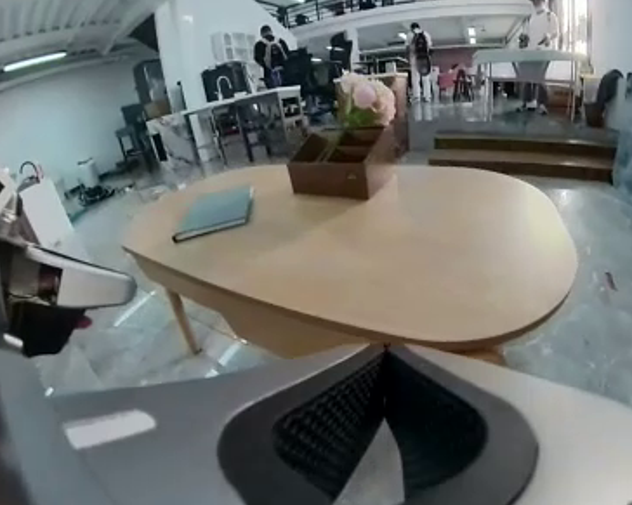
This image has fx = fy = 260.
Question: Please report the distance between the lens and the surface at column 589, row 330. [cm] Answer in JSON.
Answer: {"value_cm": 49.0}

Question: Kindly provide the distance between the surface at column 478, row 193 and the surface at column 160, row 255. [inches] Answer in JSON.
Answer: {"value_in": 23.3}

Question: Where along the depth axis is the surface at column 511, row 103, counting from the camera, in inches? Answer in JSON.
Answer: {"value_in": 91.3}

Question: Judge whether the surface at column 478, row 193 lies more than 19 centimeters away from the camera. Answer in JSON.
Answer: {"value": true}

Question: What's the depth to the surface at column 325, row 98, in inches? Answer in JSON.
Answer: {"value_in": 120.6}

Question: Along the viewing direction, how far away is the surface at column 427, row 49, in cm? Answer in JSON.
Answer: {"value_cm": 345.7}

